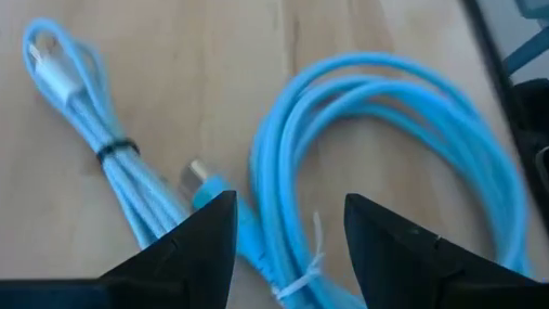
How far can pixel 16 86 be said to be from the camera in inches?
5.47

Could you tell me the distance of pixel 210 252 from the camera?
7.4 cm

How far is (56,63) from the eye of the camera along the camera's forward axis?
0.123 m

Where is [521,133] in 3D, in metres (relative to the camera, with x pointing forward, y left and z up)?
(0.211, -0.145, 0.012)

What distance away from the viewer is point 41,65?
12.2cm

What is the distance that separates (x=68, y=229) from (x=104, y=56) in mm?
79

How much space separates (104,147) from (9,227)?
0.042 metres

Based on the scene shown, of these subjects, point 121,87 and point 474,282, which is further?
point 121,87

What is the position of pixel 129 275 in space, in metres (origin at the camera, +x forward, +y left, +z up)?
(0.059, 0.025, -0.021)

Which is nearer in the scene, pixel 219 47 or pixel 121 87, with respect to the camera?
pixel 121 87

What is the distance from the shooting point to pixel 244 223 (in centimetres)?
12.9

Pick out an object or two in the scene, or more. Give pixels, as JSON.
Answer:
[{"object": "thin tied light blue cable", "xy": [95, 111]}]

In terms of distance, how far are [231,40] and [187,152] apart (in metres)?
0.068

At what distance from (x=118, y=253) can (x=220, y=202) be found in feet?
0.187

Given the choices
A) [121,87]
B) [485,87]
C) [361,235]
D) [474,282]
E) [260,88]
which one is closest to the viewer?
[474,282]

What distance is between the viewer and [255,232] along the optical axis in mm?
128

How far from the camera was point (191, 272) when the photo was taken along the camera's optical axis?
6.2 centimetres

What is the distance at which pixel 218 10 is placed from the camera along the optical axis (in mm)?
187
